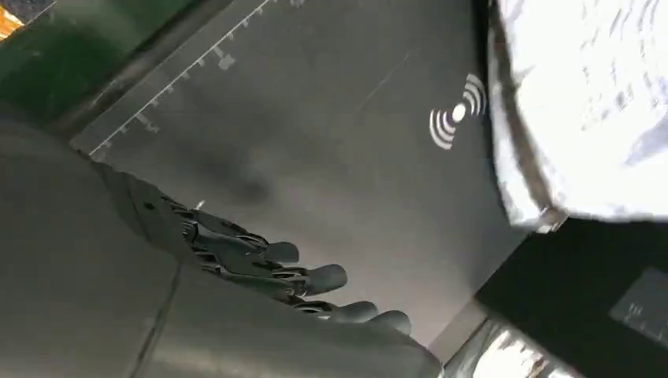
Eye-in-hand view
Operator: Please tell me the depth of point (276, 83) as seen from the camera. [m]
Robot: 0.20 m.
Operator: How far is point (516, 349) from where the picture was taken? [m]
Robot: 0.33 m.
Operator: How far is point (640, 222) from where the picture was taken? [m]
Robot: 0.27 m.
